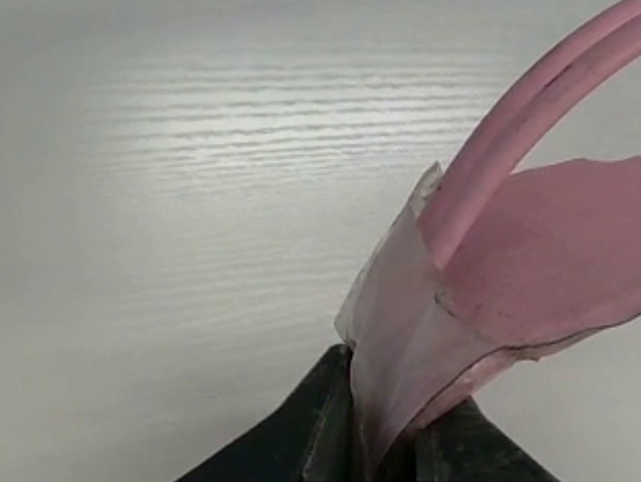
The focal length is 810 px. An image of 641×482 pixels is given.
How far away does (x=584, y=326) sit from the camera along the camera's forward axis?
10.6 cm

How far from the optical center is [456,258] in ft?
0.393

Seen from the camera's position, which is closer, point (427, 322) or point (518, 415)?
point (427, 322)

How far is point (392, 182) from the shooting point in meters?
0.324

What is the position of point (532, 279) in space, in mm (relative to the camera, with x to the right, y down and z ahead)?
(31, 5, 113)

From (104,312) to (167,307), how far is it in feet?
0.070

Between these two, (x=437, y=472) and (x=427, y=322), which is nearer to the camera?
(x=437, y=472)

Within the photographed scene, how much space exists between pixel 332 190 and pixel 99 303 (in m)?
0.095

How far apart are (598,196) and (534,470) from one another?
5.7 cm

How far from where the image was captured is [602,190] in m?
0.128

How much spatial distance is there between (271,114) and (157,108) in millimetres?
41

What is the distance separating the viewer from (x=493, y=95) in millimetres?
342

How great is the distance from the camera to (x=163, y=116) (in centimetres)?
30.1

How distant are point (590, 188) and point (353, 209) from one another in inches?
7.55

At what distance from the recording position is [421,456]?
0.090 m

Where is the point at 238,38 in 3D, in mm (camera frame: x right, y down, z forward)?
(-30, -76, 313)

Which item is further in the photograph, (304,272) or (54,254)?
(304,272)

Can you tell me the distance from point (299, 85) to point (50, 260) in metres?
0.111

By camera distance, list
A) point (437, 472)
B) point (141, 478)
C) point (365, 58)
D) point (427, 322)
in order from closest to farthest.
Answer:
point (437, 472)
point (427, 322)
point (141, 478)
point (365, 58)

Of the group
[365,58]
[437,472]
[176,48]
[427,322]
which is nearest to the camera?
[437,472]

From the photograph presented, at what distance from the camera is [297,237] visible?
1.018ft

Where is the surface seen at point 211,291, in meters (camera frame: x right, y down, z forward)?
(-0.039, 0.019, 0.298)

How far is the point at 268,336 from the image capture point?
0.303 m
